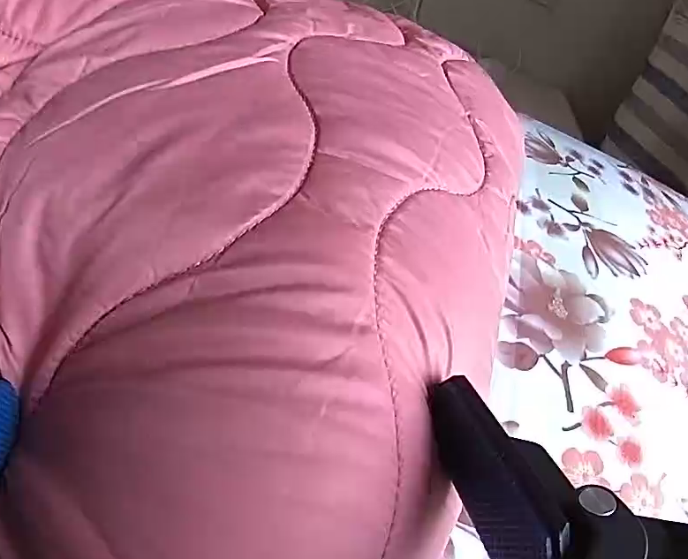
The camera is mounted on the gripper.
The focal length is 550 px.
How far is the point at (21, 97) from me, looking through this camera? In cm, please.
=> 12.3 cm
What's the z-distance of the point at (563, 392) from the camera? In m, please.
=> 0.232 m
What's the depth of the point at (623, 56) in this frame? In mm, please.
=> 989 mm
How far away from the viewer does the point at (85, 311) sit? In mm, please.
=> 98 mm
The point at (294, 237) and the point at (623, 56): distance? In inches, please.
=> 46.1 in
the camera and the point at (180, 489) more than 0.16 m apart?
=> no
